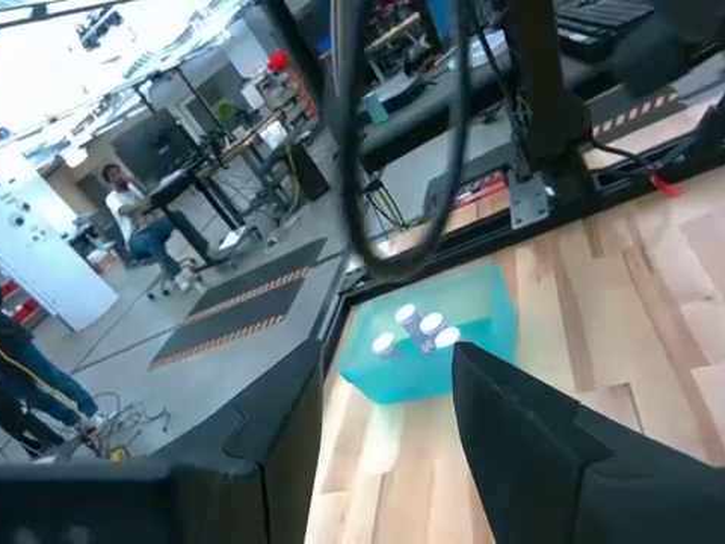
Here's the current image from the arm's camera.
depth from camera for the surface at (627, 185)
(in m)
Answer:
The depth is 0.60 m.
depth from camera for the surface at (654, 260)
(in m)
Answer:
The depth is 0.50 m.
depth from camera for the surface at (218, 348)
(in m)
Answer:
The depth is 3.18 m.
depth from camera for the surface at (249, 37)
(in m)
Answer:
The depth is 4.84 m.
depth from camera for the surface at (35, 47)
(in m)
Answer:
The depth is 4.55 m.
